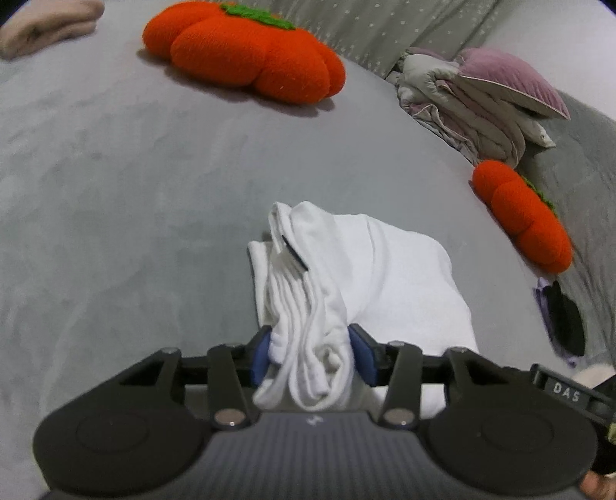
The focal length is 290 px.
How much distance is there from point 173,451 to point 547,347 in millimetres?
588

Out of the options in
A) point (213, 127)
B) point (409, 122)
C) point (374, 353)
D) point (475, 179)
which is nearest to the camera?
point (374, 353)

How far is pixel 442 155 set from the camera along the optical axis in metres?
0.709

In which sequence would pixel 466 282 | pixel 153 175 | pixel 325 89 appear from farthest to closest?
pixel 325 89 > pixel 466 282 > pixel 153 175

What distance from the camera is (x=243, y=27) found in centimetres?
29.6

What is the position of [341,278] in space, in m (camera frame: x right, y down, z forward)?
(0.016, 0.008, 0.172)

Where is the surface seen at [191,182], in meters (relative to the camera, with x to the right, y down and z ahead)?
(-0.101, -0.067, 0.213)

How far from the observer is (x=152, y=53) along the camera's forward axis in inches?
12.49

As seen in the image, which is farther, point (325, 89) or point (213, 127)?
point (325, 89)

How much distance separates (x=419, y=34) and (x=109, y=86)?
2363mm

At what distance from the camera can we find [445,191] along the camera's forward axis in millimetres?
515

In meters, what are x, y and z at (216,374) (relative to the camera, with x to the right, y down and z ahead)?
(-0.029, 0.032, 0.077)

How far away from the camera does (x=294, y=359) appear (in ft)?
0.425

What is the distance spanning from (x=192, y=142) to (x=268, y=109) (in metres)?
0.161

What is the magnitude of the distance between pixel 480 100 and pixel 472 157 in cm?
22.2

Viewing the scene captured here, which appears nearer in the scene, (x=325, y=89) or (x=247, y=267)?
(x=247, y=267)

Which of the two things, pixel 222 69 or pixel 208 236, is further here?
pixel 222 69

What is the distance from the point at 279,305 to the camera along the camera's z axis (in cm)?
15.2

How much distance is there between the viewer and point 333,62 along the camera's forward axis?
1.350 ft

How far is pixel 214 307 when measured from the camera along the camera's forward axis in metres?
0.165

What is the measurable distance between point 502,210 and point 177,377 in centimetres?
71.2

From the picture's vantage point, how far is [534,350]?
35.4cm

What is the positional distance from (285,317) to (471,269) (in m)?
0.334
